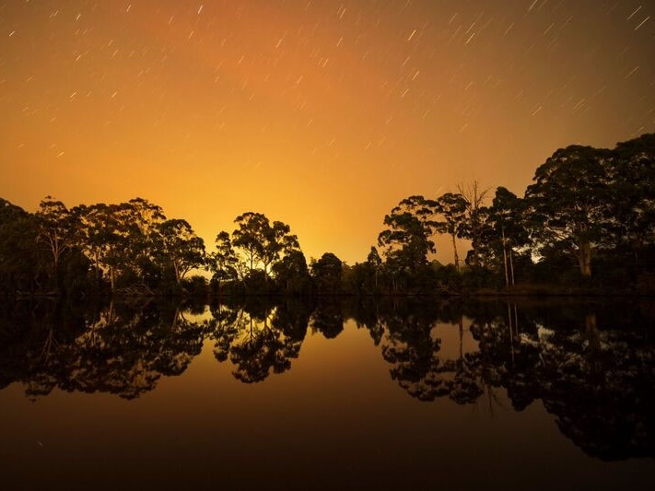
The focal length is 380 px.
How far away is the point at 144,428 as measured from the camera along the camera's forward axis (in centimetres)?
517

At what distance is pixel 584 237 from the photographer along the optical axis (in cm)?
3488

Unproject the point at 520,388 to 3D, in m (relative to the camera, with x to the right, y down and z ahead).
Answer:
(3.44, 2.55, 6.96)

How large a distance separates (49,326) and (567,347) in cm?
1947

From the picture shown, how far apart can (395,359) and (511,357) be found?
110 inches

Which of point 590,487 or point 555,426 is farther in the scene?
point 555,426

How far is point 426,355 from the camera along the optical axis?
1031 cm

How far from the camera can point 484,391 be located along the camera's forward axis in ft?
22.6

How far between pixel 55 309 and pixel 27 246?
936 inches

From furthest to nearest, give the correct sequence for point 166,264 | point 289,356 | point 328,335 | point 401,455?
point 166,264 → point 328,335 → point 289,356 → point 401,455

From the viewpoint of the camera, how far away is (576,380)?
24.0 feet

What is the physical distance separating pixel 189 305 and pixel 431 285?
87.2 ft

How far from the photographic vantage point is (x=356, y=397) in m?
6.78

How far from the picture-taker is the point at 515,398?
646 centimetres

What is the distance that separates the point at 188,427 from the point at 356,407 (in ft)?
8.52

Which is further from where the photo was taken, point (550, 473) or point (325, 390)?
point (325, 390)

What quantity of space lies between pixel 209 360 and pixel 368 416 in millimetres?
5509

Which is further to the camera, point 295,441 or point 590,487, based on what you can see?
point 295,441

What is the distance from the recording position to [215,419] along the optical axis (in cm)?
562

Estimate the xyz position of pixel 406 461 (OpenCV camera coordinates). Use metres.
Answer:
(0.87, 2.40, 4.27)

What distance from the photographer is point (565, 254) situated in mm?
39796

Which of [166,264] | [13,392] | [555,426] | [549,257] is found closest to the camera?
[555,426]

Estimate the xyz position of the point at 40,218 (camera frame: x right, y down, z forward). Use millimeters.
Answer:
(-36049, -3320, 46856)
